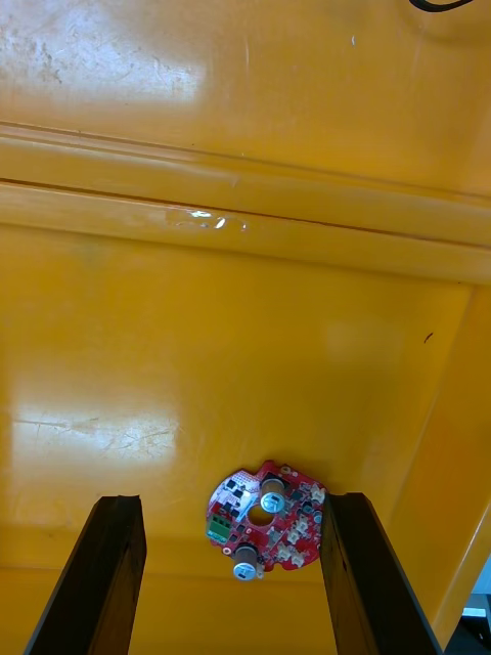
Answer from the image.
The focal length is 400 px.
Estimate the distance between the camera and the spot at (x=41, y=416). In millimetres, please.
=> approximately 259 mm
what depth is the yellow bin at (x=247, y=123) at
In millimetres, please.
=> approximately 202 mm
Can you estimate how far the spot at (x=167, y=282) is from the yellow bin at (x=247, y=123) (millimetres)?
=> approximately 94 mm
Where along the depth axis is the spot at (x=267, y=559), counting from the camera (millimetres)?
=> approximately 295 mm
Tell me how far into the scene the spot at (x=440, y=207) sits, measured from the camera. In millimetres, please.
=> approximately 156 mm
